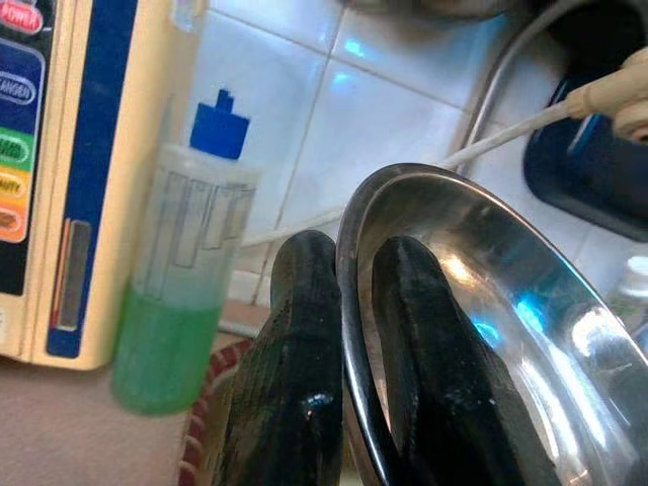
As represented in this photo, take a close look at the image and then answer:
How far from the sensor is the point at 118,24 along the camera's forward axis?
0.628 feet

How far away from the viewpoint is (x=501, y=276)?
197mm

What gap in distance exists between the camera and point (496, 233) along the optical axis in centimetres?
18.8

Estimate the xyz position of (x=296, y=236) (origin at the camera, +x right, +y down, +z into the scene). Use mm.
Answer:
(-7, -2, 99)

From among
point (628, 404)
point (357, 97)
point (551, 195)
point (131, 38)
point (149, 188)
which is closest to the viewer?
point (628, 404)

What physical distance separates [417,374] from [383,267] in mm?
36

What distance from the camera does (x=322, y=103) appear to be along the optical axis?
0.407 meters

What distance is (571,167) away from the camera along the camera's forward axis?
1.449 ft

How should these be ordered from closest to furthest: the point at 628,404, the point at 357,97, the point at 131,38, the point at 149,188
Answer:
1. the point at 628,404
2. the point at 131,38
3. the point at 149,188
4. the point at 357,97

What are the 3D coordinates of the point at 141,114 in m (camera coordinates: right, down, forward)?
(-0.096, -0.066, 0.210)

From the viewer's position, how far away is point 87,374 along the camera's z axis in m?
0.272

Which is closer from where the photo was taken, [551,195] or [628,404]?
[628,404]

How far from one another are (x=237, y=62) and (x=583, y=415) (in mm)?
373

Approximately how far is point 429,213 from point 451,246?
26 millimetres

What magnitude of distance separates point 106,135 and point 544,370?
9.58 inches

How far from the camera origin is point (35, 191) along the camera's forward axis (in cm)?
20.9

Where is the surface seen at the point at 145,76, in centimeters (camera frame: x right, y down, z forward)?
(-9.2, -8.4, 20.4)

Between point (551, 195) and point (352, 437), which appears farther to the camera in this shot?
point (551, 195)

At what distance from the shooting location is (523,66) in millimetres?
428

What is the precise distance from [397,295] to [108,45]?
0.640 feet

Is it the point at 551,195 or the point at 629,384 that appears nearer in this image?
the point at 629,384

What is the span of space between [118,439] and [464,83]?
43.7 centimetres

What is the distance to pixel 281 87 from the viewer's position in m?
0.394
